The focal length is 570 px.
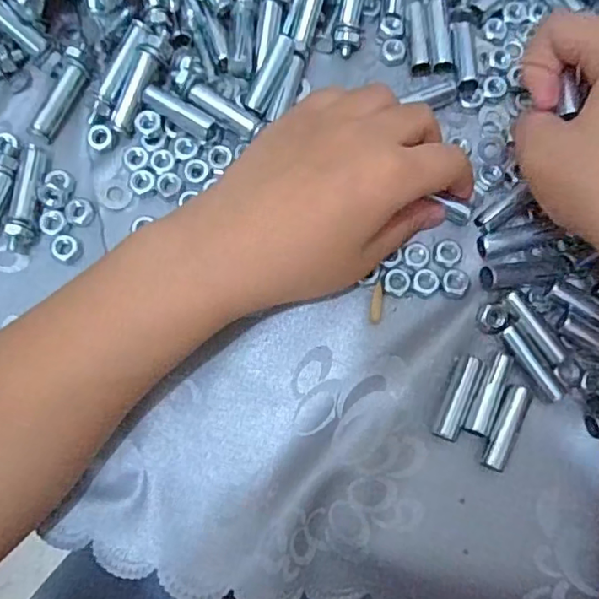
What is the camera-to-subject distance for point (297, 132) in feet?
0.774

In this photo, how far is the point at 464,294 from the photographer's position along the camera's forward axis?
0.907 ft

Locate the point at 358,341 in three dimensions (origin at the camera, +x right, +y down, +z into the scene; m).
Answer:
(0.028, 0.020, 0.271)

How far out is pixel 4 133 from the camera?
284 millimetres

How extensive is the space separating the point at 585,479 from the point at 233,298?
7.13 inches

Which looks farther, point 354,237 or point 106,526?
point 106,526

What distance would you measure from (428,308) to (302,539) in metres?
0.121

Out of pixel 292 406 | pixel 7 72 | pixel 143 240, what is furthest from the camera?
pixel 7 72

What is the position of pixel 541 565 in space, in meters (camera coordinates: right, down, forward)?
(0.105, 0.116, 0.251)

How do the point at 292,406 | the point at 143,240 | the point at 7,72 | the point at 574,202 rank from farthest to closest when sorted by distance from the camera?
the point at 7,72 > the point at 292,406 > the point at 574,202 > the point at 143,240

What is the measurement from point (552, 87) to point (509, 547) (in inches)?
7.92

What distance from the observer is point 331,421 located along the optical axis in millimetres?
258

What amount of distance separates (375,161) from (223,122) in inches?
4.15

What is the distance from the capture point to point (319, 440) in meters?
0.255

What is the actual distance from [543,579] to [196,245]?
0.676ft

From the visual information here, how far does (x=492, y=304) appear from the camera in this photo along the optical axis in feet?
0.900

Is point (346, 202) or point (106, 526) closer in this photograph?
point (346, 202)

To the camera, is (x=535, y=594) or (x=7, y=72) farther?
(x=7, y=72)

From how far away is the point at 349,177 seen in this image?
21.9 cm

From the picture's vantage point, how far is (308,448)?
254mm

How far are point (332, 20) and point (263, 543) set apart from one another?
10.51 inches

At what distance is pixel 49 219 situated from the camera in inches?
10.85

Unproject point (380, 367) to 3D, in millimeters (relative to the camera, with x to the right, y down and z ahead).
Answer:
(38, 32, 266)
